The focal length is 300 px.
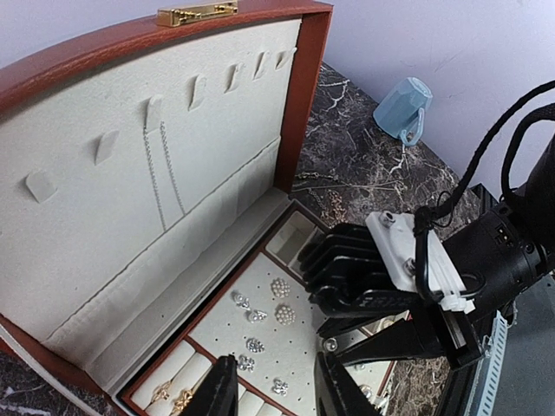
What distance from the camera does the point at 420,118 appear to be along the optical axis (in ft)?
1.56

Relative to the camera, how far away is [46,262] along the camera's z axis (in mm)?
93

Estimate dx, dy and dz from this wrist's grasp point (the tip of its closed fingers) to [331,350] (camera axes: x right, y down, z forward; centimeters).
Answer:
(4.4, 5.2, 11.2)

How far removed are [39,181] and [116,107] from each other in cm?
3.8

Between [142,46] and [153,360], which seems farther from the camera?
[153,360]

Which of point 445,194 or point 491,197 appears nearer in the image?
point 445,194

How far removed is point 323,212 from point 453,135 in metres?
0.47

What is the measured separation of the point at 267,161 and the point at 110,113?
0.522 ft

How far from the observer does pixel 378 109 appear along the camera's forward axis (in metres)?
0.54

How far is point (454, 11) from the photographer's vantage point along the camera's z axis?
438 mm

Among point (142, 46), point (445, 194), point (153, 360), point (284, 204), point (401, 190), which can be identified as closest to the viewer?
point (142, 46)

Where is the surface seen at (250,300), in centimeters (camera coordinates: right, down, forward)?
(-1.4, 6.6, 20.8)

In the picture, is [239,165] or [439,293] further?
[239,165]

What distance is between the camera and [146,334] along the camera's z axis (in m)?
0.17

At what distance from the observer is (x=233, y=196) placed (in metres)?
0.22

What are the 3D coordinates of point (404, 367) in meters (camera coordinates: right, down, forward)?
(0.154, 0.182, 0.284)

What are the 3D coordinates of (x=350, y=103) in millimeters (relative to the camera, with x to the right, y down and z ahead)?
(159, -209, 549)

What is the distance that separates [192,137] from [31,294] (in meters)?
0.10

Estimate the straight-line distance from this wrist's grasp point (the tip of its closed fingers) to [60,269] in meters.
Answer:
0.10

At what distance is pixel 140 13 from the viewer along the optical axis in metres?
0.42

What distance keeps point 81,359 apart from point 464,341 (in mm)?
215

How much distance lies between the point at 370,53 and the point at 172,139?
64.8cm

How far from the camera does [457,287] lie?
5.29 inches

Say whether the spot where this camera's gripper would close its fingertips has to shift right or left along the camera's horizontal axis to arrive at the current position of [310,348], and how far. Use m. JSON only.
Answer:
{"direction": "right", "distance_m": 0.028}

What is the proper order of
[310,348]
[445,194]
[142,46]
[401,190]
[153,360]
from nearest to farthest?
[142,46] < [153,360] < [310,348] < [401,190] < [445,194]

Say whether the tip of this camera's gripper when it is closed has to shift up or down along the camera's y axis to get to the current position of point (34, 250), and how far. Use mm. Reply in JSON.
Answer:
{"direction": "up", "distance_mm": 39}

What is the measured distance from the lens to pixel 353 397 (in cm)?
6.3
